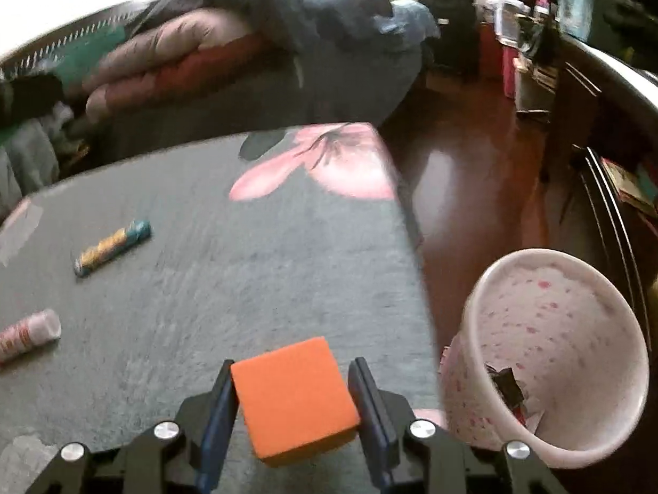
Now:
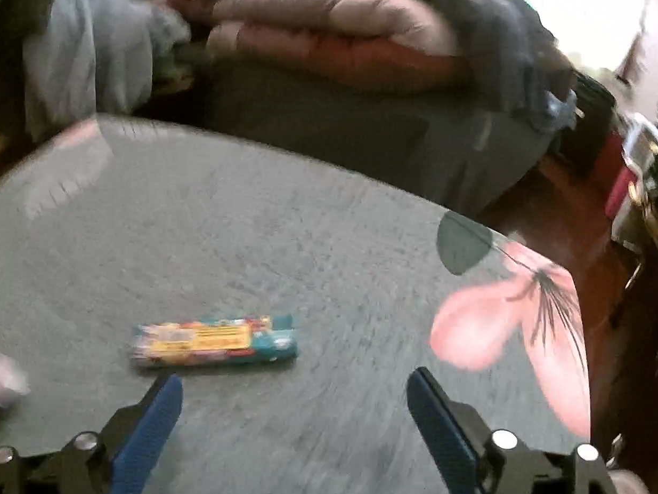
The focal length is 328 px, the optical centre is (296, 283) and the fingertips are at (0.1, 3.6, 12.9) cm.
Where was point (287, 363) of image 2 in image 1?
[148, 237]
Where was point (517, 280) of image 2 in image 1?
[303, 144]
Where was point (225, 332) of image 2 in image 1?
[113, 236]
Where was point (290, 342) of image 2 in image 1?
[143, 224]
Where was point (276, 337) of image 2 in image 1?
[137, 225]
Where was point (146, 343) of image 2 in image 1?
[79, 261]
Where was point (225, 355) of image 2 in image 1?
[115, 245]
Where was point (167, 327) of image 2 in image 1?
[87, 249]
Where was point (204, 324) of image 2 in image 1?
[104, 239]
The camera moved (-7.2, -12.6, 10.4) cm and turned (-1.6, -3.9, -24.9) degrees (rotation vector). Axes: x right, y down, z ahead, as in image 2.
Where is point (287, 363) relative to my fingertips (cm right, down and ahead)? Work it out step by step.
Same point in image 1: (148, 237)
Lens distortion: too large to triangulate
Estimated depth ~ 15.2 cm
Right of the camera = (x - centre x) * depth / focal length = (287 - 296) * 15.2 / 328 = -0.4 cm
Down from the camera = (y - centre y) * depth / focal length = (363 - 283) * 15.2 / 328 = 3.7 cm
Offset = (right, down, depth) - fingertips = (-0.4, 3.7, 15.2) - (0.1, 3.6, 12.9) = (-0.5, 0.1, 2.3) cm
Between the fingers? no
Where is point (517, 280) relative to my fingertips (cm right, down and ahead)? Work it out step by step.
Same point in image 1: (303, 144)
Lens distortion: too large to triangulate
Estimated depth ~ 19.9 cm
Right of the camera ~ 16.0 cm
Down from the camera ~ -0.3 cm
Offset = (right, down, depth) - fingertips = (16.0, -0.3, 19.9) - (0.1, 3.6, 12.9) = (15.9, -3.9, 7.0) cm
Between the fingers? no
